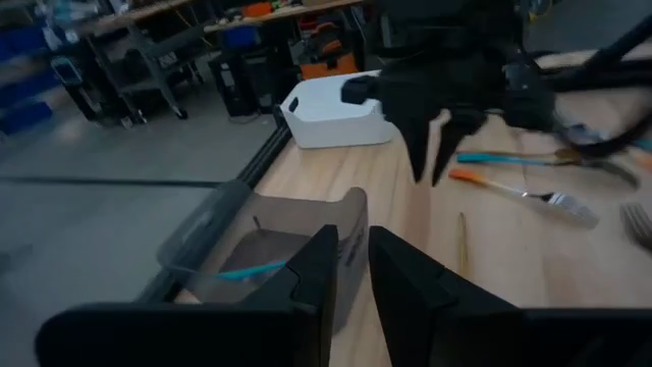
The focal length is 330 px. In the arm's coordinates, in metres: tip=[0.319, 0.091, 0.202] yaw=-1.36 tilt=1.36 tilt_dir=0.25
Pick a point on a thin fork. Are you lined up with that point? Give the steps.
Thin fork: pixel (637, 222)
Going straight down, the gripper lands: below the picture
Offset right in the picture ≈ 0.268 m
Offset up in the picture ≈ 0.175 m
Picture right, in the arm's axes = (cos(yaw), sin(yaw)) = (cos(-1.36), sin(-1.36)) = (0.209, -0.978)
Picture up, in the arm's axes = (-sin(yaw), cos(yaw)) = (0.978, 0.209)
Move = offset right * picture right + offset up * picture up = 0.268 * (0.209, -0.978) + 0.175 * (0.978, 0.209) = (0.227, -0.226) m
Target = tip + move = (0.319, 0.091) + (0.227, -0.226) = (0.546, -0.135) m
Length of the move = sqrt(0.227^2 + (-0.226)^2) = 0.320 m
Lined up (within 0.02 m)? 0.320 >= 0.02, so no
